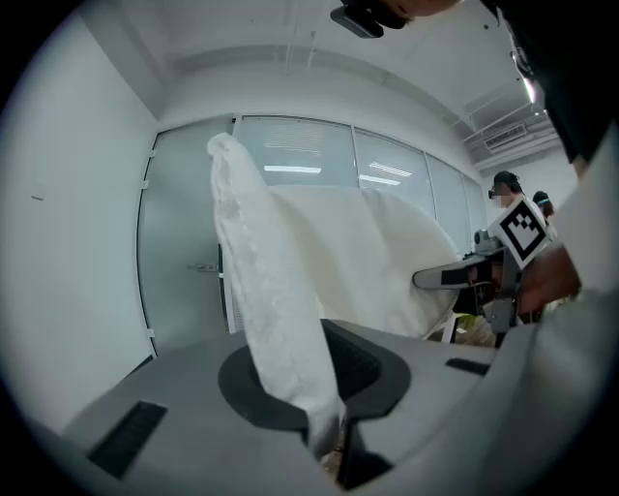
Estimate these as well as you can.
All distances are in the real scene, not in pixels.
How much is the distance from the point at (358, 146) to the point at (192, 304)? 2.087 meters
Tell me how far into the scene the point at (361, 157) sits, measured from the camera. 1.263 meters
Depth check: is the point at (192, 304) in front of the point at (358, 146) from the camera's point of view? Reply YES or NO. YES
Between the point at (182, 171) and the point at (444, 222), which is nearer the lens? The point at (182, 171)
In three-dimensional space, how far apart are the point at (361, 157) and the point at (221, 122)? 1.399 meters
How far off is the point at (221, 122) from whoever took this picture? 1.006 meters
